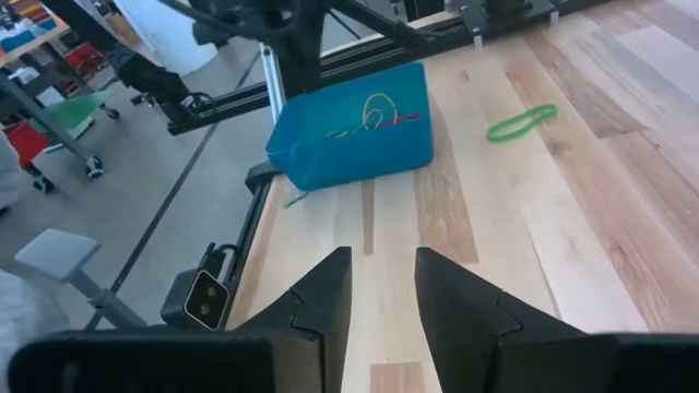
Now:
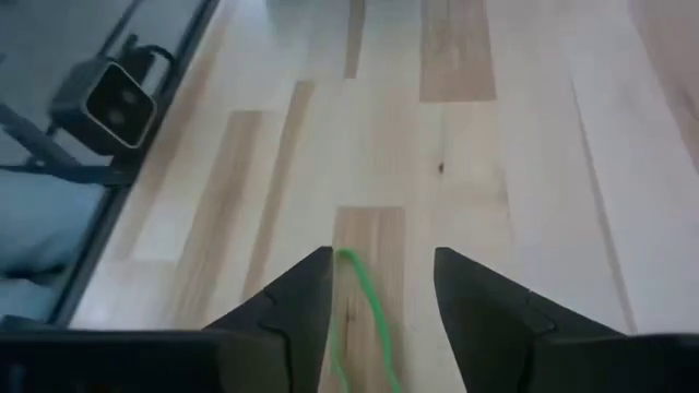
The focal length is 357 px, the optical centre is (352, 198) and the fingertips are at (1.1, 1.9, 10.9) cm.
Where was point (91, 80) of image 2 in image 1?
[189, 288]
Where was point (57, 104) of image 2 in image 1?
[166, 309]
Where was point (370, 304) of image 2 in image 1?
out of view
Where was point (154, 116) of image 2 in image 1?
[228, 299]
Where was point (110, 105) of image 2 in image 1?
[200, 301]
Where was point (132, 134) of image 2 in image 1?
[214, 319]
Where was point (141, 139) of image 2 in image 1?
[219, 321]
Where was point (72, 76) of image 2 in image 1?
[176, 287]
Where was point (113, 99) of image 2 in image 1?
[202, 297]
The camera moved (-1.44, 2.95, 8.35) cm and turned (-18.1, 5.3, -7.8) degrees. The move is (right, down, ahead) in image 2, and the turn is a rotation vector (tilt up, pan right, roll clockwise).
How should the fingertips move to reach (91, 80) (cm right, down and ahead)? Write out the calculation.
In image 1: (189, 288)
Lens distortion: small
Corrected for the turn = (189, 288) rotated by (18.1, -5.3, 7.8) degrees = (147, 149)
Parallax in y = 149 - 80 = 69 px
Pixels from centre = 149 - 198 = -49 px
Depth = (focal length * move down - pixels from centre * move ahead) / parallax = (357 * 2.95 - (-49) * 8.35) / 69 = (1053.15 - (-409.15)) / 69 = 1462.3 / 69 = 21.2 cm
Right of the camera: about -15.7 cm
Down from the camera: about -7.1 cm
From the fingertips = (right, down, depth) - fingertips = (-15.7, -7.1, 21.2) - (1.1, 1.9, 10.9) = (-16.8, -9.0, 10.3) cm
Would the fingertips close on that exact spot? no
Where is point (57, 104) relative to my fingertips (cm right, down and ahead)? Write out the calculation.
In image 1: (166, 309)
Lens distortion: small
Corrected for the turn = (166, 309) rotated by (18.1, -5.3, 7.8) degrees = (123, 167)
Parallax in x = 123 - 57 = 66 px
Pixels from centre = 123 - 352 = -229 px
Depth = (focal length * move right - pixels from centre * move ahead) / parallax = (357 * (-1.44) - (-229) * 8.35) / 66 = (-514.08 - (-1912.15)) / 66 = 1398.07 / 66 = 21.2 cm
Right of the camera: about -17.7 cm
Down from the camera: about -5.7 cm
From the fingertips = (right, down, depth) - fingertips = (-17.7, -5.7, 21.2) - (1.1, 1.9, 10.9) = (-18.8, -7.6, 10.3) cm
Would the fingertips close on that exact spot? no
